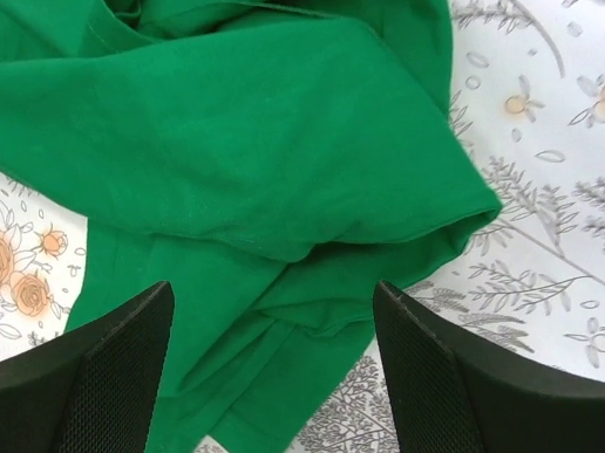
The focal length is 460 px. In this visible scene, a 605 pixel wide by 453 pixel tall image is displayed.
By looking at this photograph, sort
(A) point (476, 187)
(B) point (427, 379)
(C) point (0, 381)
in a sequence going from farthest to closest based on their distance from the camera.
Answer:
1. (A) point (476, 187)
2. (B) point (427, 379)
3. (C) point (0, 381)

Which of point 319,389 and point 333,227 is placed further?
point 319,389

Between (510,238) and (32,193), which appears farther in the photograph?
(32,193)

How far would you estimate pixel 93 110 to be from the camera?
20.8cm

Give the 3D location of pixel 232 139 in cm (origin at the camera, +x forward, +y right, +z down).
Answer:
(18.8, -2.9, -3.5)

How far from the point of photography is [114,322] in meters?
0.104

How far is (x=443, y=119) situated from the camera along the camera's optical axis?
0.603 feet

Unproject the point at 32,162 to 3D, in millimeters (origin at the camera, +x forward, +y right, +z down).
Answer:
(234, -142, -34)

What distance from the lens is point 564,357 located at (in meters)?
0.216

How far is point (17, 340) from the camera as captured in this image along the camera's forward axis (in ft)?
0.951

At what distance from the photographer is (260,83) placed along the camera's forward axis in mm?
189

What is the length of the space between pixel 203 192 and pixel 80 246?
132 millimetres

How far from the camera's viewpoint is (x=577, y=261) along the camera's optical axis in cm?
21.7

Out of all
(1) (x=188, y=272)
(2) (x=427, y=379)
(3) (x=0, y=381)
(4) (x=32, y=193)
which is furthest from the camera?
(4) (x=32, y=193)

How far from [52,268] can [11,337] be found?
0.057 meters

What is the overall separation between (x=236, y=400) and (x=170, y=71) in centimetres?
16.7

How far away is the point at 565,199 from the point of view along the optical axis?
0.219 metres

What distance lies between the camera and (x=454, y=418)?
0.083 metres

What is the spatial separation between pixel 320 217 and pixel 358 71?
0.201 ft

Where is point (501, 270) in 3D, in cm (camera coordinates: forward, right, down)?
(22.4, 9.4, 2.1)

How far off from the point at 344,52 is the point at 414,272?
10.0 cm

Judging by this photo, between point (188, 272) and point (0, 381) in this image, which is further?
point (188, 272)
